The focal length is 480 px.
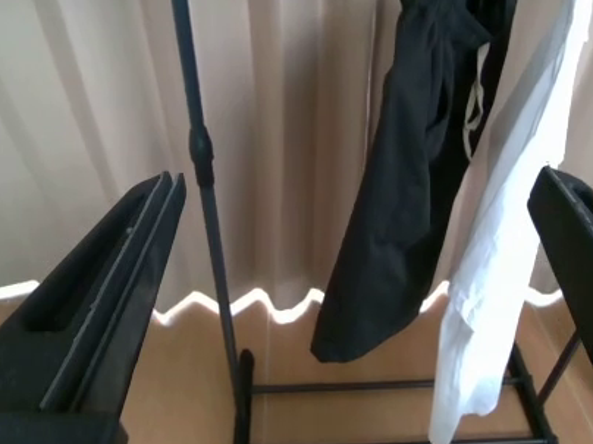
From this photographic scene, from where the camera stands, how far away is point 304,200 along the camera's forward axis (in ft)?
4.23

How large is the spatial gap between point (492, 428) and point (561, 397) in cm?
23.1

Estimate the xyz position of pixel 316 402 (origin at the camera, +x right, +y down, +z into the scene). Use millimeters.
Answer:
(57, 504, 1349)

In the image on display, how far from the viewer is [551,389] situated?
1.24 meters

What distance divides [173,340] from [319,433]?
1.892ft

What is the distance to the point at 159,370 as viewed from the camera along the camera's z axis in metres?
1.50

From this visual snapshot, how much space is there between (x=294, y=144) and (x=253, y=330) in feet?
2.23

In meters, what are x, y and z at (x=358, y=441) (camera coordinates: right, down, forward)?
(0.163, 0.572, 1.249)

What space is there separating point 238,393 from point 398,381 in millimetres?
448

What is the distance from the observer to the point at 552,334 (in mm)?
1478

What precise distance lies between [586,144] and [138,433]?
4.507ft

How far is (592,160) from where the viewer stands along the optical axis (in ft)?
3.71

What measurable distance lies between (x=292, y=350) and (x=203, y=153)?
2.946 ft

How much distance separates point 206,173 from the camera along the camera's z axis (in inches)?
31.25

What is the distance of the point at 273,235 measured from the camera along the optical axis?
138.0cm

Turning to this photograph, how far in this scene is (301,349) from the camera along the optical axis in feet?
4.89

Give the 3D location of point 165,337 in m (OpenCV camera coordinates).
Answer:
(-0.425, 0.376, 1.590)

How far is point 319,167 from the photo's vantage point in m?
1.22
